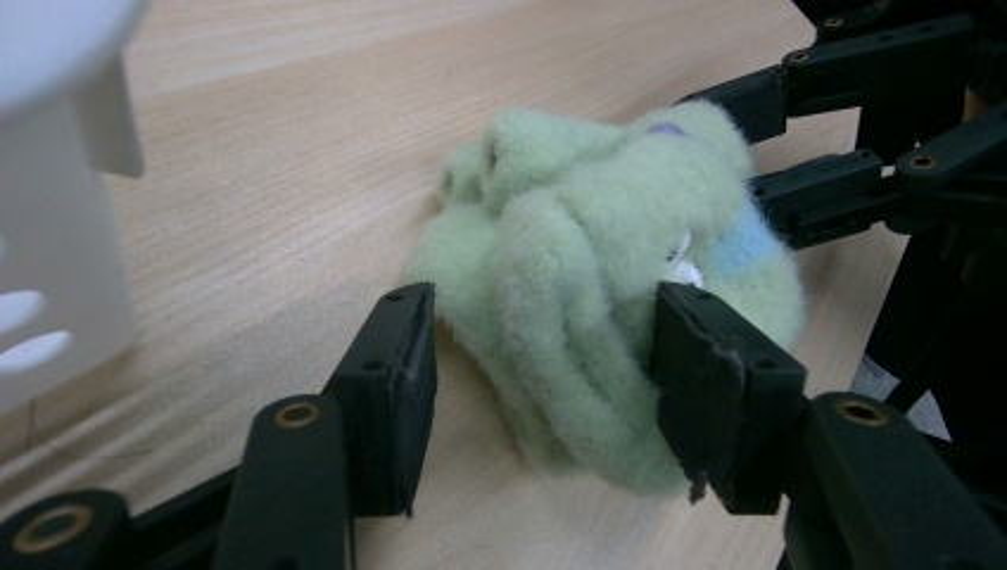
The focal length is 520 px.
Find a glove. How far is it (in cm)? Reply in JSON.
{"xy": [594, 286], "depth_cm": 10.0}
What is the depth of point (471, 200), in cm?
12.9
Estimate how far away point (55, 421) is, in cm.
8.5
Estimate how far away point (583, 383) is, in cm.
10.1
